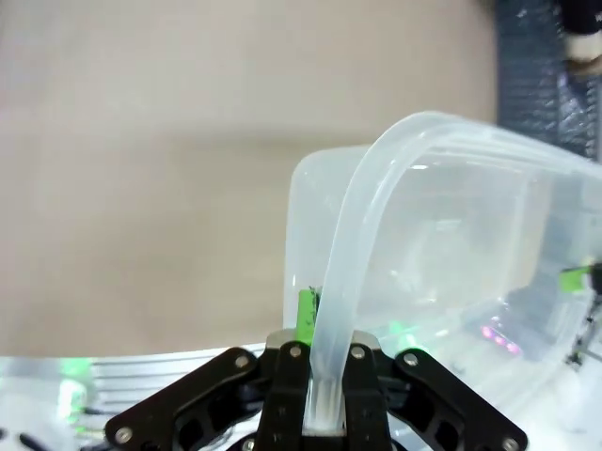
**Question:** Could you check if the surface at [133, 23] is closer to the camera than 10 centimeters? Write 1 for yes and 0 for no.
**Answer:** 0

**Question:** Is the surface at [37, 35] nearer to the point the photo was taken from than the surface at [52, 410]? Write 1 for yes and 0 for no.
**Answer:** 1

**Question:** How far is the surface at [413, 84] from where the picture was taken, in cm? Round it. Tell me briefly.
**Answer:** About 41 centimeters.

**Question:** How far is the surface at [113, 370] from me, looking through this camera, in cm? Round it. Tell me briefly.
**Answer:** Roughly 48 centimeters from the viewpoint.

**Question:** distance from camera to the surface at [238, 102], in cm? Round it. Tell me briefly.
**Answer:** Approximately 33 centimeters.

